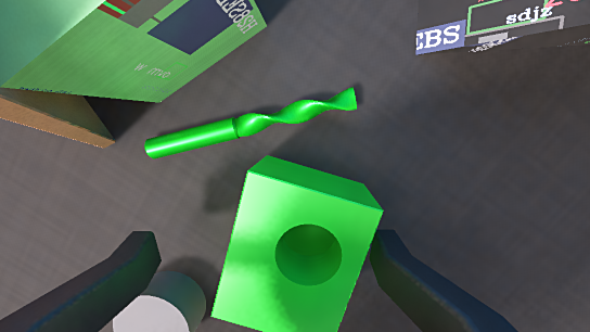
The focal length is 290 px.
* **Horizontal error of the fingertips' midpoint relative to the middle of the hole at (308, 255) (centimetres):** 1.9
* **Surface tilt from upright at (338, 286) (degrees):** 90
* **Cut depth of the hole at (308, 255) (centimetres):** 2.6
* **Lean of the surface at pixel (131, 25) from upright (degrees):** 0
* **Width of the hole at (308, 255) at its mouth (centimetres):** 2.6
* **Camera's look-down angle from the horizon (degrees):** 80
